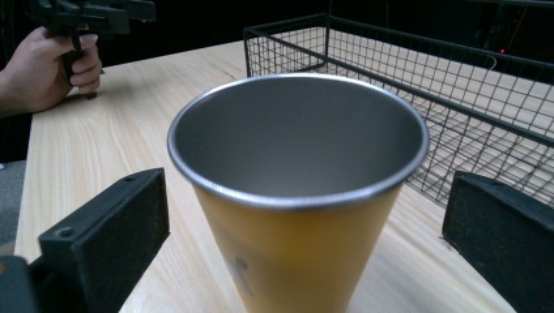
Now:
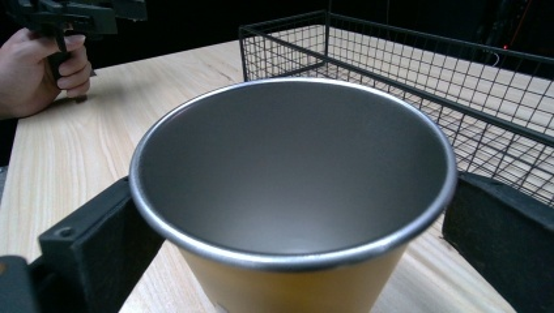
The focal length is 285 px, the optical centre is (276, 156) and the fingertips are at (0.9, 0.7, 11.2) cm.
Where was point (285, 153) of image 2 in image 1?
[290, 137]
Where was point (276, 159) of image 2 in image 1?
[281, 143]
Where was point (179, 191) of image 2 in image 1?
[202, 164]
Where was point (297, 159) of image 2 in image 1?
[300, 143]
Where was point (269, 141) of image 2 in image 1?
[276, 126]
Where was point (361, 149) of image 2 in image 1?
[355, 134]
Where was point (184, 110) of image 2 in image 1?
[205, 99]
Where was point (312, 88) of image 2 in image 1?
[312, 82]
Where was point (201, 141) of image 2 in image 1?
[219, 124]
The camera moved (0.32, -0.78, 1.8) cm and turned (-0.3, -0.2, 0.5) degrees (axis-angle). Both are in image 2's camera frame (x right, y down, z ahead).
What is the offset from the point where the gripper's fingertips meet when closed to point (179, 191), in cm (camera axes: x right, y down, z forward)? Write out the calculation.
In image 1: (202, 164)
Lens distortion: small
Corrected for the turn = (202, 164) rotated by (0.3, 0.2, -0.5) degrees = (203, 163)
Parallax in y = 163 − 191 = -28 px
Pixels from centre = 163 − 156 = 7 px
Depth = (focal length × move down − pixels from centre × move ahead) / parallax = (285 × (-0.78) − 7 × 1.8) / (-28) = (-222.3 − 12.6) / (-28) = -234.9 / (-28) = 8.4 cm
Right of the camera = (x − centre x) × depth / focal length = (179 − 276) × 8.4 / 285 = -2.9 cm
Down from the camera = (y − centre y) × depth / focal length = (191 − 156) × 8.4 / 285 = 1.0 cm
Offset = (right, down, depth) − fingertips = (-2.9, 1.0, 8.4) − (0.9, 0.7, 11.2) = (-3.8, 0.3, -2.8) cm
Between the fingers? maybe
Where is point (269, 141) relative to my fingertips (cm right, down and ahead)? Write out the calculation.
In image 1: (276, 126)
Lens distortion: small, but the point shifts too little to triangulate reliably
Depth ≈ 12.2 cm
Right of the camera = (x − centre x) × depth / focal length = (269 − 276) × 12.2 / 285 = -0.3 cm
Down from the camera = (y − centre y) × depth / focal length = (141 − 156) × 12.2 / 285 = -0.6 cm
Offset = (right, down, depth) − fingertips = (-0.3, -0.6, 12.2) − (0.9, 0.7, 11.2) = (-1.2, -1.3, 1.0) cm
Between the fingers? maybe
